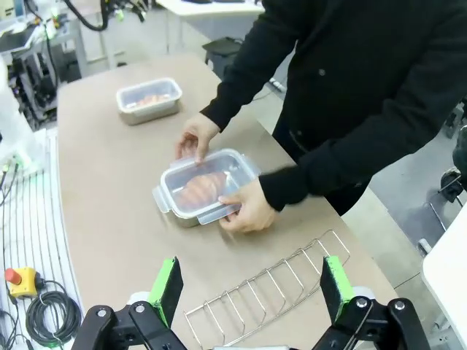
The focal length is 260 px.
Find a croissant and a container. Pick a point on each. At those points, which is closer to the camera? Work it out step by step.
Croissant: at (201, 191), depth ~ 55.2 cm
Container: at (143, 102), depth ~ 72.6 cm
Compare the depths: 55.2 < 72.6
Closer to the camera: croissant
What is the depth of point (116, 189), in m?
0.594
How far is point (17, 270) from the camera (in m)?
0.497
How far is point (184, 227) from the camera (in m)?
0.549
